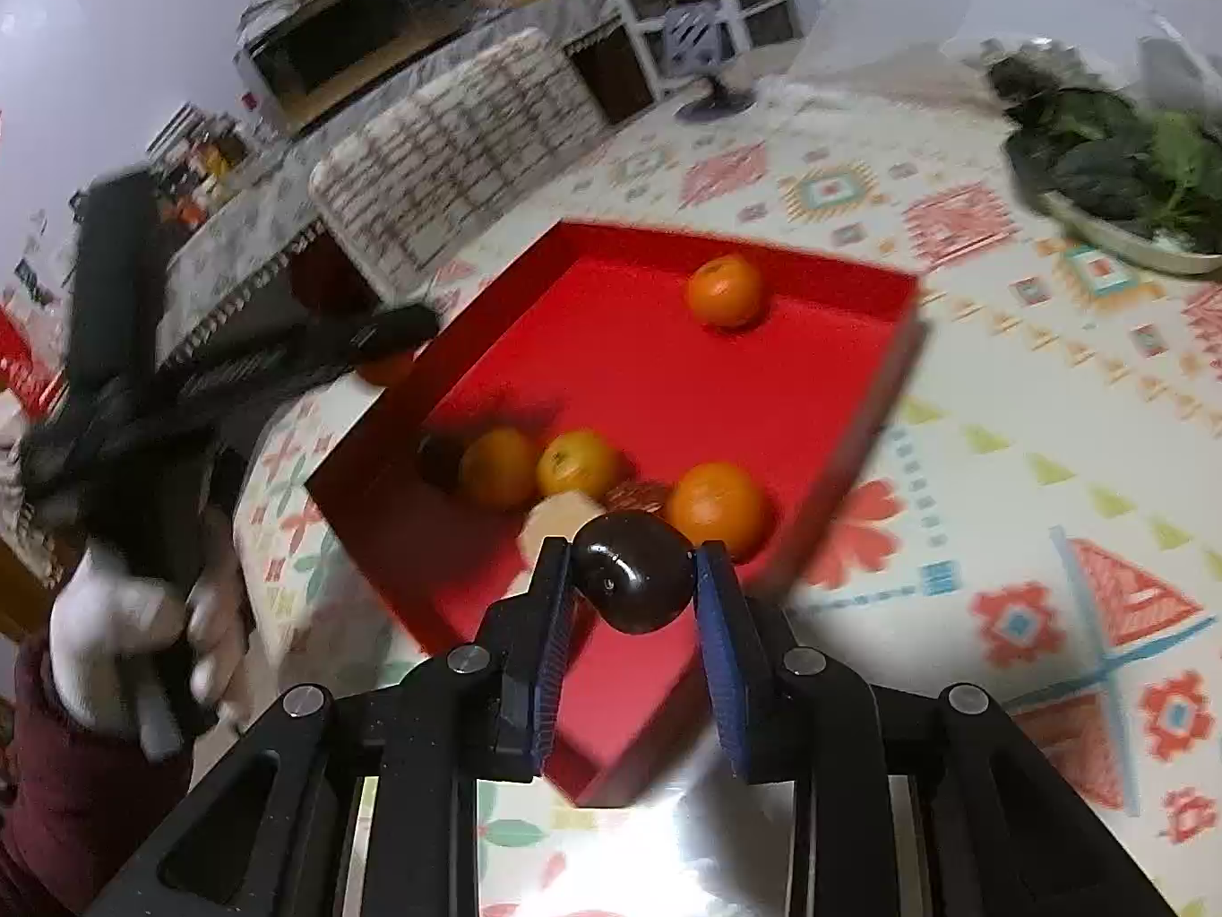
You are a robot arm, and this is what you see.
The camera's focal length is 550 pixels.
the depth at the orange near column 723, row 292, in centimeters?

25.1 cm

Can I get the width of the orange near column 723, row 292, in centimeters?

3.8 cm

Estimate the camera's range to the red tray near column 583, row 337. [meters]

0.306 m

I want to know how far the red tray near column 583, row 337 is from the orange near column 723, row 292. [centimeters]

9.0 cm

